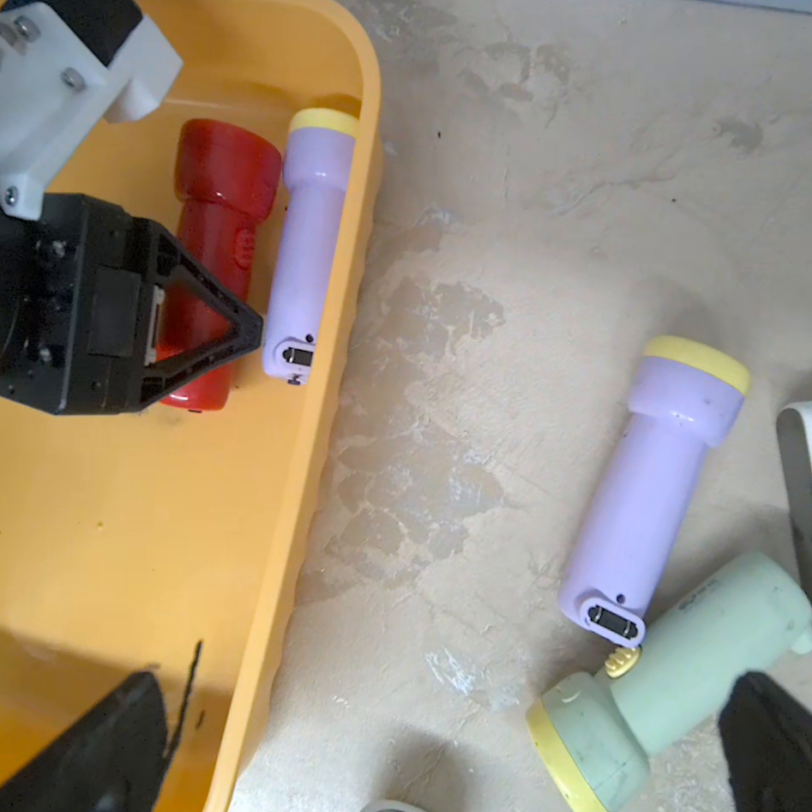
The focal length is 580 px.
Sanity check: how long is the lilac flashlight at [688, 388] really?
[A] 5.7 cm [B] 11.8 cm
Answer:
[B]
